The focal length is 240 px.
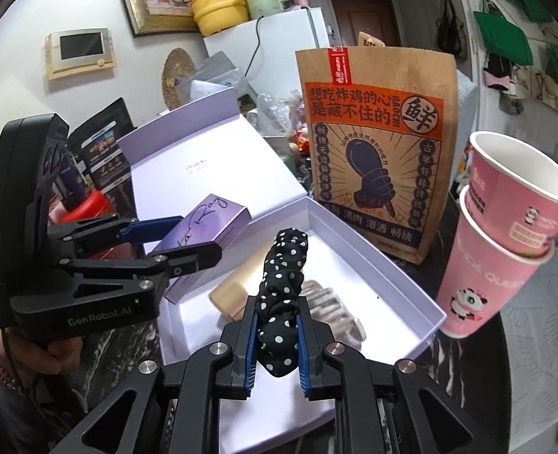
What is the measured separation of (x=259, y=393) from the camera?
0.176 metres

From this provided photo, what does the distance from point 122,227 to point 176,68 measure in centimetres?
62.4

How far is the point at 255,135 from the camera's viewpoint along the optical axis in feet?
1.182

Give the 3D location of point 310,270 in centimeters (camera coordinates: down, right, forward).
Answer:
(5.2, 3.8, 27.7)

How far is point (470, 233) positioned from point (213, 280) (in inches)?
11.33

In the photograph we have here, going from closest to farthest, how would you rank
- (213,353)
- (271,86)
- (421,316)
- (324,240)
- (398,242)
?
(213,353) → (421,316) → (398,242) → (324,240) → (271,86)

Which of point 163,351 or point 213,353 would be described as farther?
point 163,351

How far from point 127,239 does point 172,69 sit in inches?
24.07

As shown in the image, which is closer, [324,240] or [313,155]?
[313,155]

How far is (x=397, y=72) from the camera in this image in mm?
144

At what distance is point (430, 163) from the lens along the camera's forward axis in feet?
0.570

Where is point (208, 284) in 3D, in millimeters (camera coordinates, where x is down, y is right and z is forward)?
(76, -93, 294)

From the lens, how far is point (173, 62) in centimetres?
50.4

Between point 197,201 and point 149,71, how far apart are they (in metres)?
0.689

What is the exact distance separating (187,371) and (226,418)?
16.7 cm

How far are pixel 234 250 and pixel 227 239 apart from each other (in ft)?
0.413

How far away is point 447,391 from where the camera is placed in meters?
0.130

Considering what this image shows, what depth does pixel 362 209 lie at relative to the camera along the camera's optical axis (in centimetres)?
25.9

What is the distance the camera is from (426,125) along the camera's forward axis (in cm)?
15.7

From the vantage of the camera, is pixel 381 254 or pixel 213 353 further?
pixel 381 254

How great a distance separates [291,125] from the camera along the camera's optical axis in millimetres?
444

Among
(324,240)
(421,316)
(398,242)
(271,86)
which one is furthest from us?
(271,86)

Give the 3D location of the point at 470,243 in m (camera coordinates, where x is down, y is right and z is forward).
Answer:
(0.008, 0.124, 0.115)
